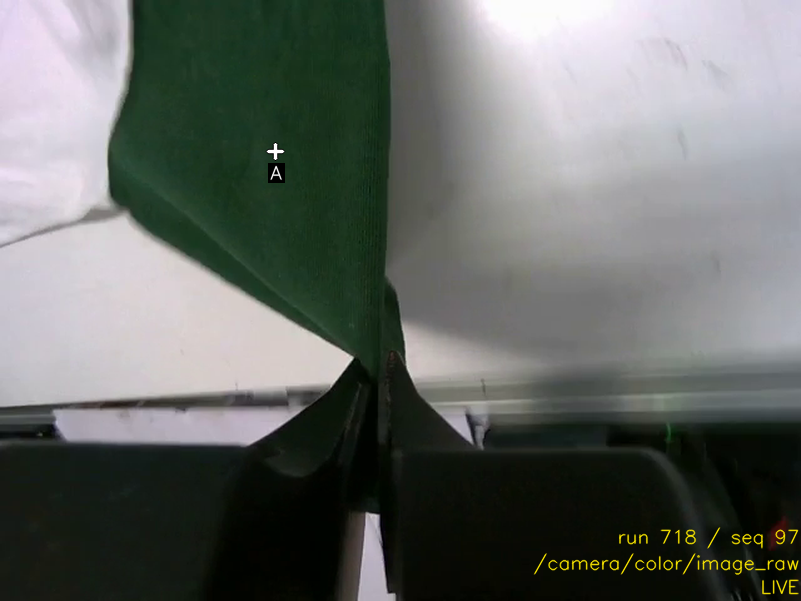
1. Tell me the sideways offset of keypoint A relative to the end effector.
Left 5.3 cm
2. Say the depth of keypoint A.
Roughly 23.1 cm
